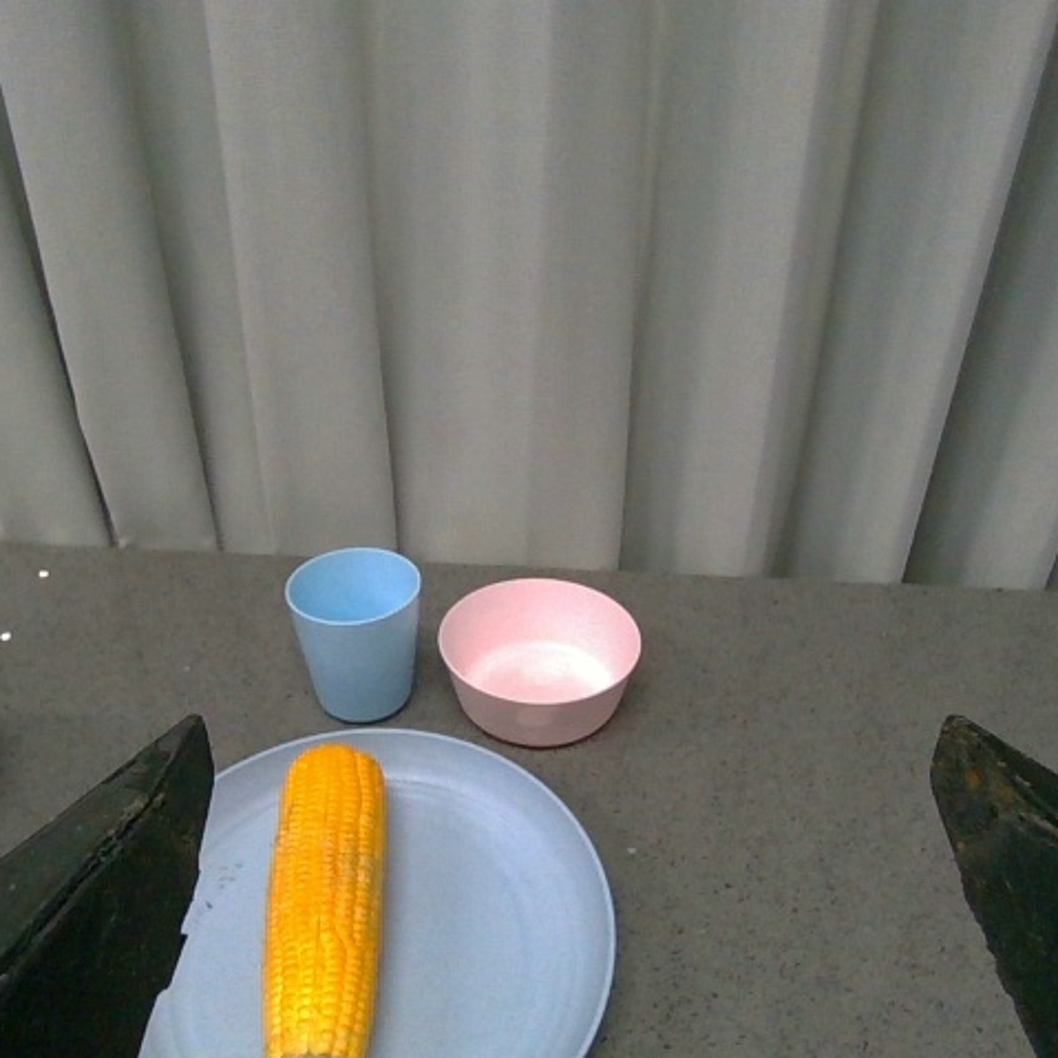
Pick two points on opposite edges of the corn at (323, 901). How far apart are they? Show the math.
True size: about 4.9 cm
Endpoints: (268, 899), (383, 904)
Size in pixels = sqrt((383 - 268)^2 + (904 - 899)^2) = 115 px
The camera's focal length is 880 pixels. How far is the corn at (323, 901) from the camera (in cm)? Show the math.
Depth = focal length * true size / size in pixels = 880 * 4.9 / 115 = 37.5 cm
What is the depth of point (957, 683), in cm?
55.2
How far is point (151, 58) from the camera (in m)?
0.527
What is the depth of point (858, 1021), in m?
0.365
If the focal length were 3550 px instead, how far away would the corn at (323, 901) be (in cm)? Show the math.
Depth = focal length * true size / size in pixels = 3550 * 4.9 / 115 = 151.3 cm
